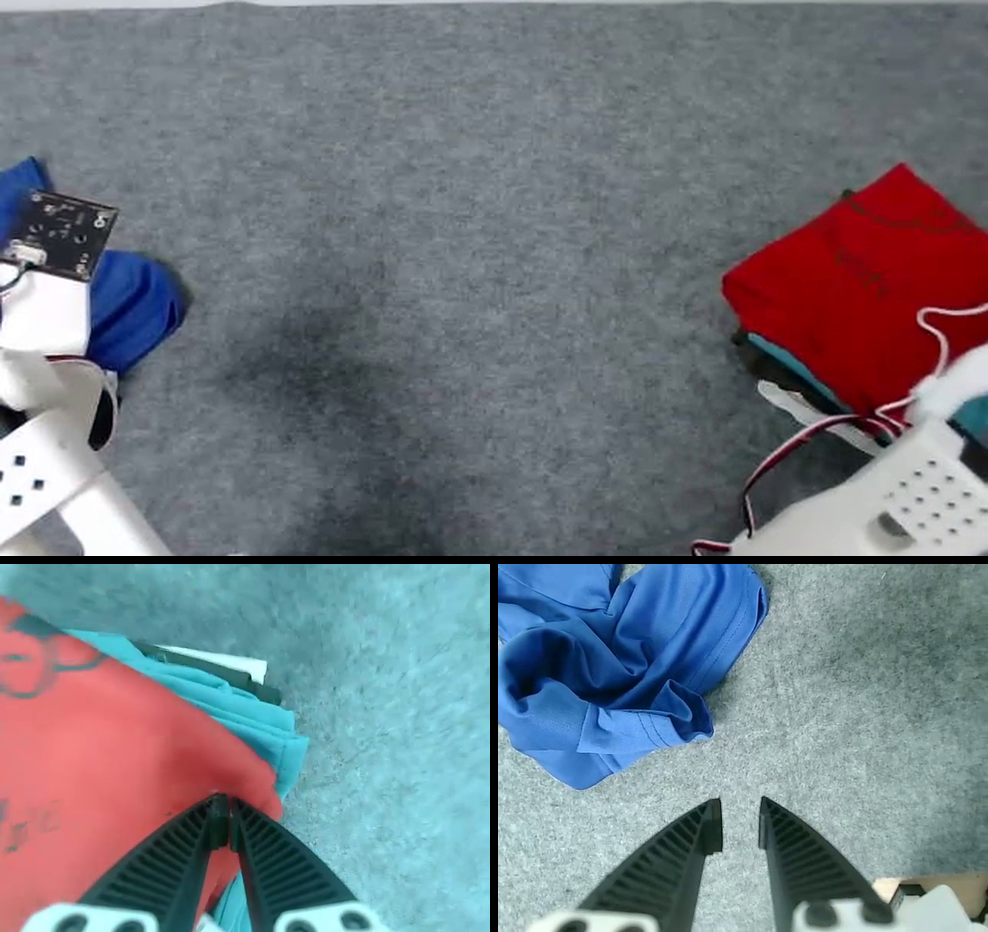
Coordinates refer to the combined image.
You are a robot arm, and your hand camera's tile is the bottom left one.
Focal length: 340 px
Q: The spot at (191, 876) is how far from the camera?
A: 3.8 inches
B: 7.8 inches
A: A
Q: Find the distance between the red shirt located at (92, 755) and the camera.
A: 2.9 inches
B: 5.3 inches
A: B
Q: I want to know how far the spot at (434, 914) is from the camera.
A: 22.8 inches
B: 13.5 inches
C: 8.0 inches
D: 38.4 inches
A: C
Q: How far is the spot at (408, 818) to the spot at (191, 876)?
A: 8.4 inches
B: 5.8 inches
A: B
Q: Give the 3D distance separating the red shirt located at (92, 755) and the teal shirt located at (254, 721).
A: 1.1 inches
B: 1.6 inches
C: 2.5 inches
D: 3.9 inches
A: C
